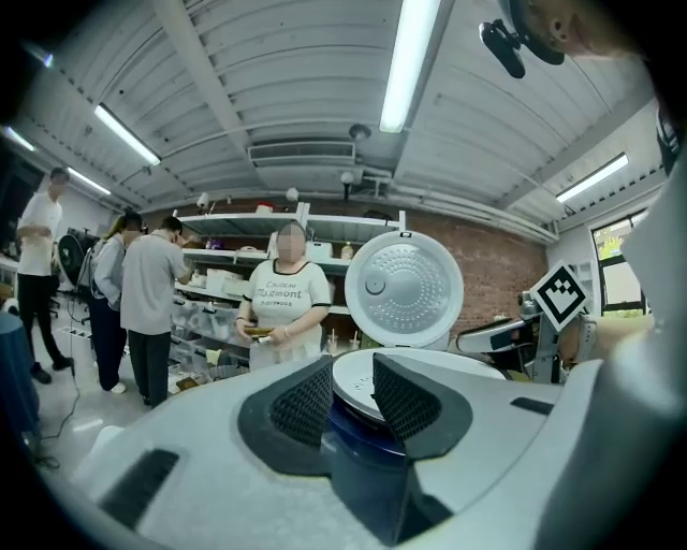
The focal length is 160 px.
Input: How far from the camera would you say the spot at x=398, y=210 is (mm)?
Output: 2214 mm
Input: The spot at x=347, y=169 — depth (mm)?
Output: 1671 mm
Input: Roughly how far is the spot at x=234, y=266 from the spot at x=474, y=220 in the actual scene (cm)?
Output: 369.4 cm
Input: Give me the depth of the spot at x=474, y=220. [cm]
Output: 217.6 cm
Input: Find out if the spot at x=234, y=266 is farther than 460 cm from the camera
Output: no
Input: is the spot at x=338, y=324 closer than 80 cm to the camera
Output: no
